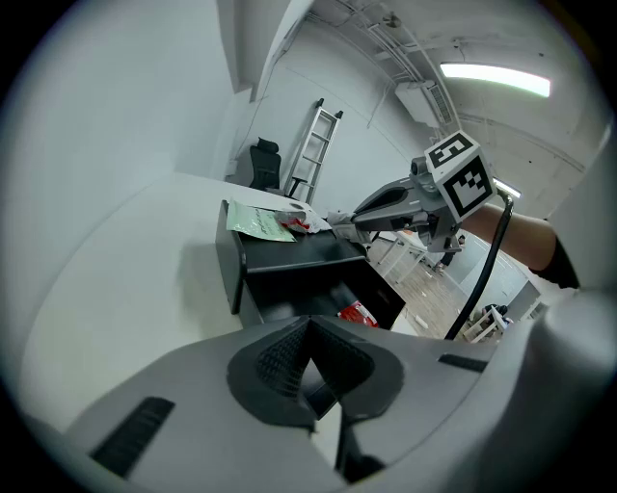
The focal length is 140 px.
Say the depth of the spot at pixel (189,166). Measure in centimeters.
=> 55.4
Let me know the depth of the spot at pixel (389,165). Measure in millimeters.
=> 2740
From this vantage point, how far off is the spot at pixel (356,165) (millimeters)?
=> 2499
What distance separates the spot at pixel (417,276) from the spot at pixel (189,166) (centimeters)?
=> 416.2
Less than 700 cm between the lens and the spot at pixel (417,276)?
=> yes
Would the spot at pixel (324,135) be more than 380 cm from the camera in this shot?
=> no
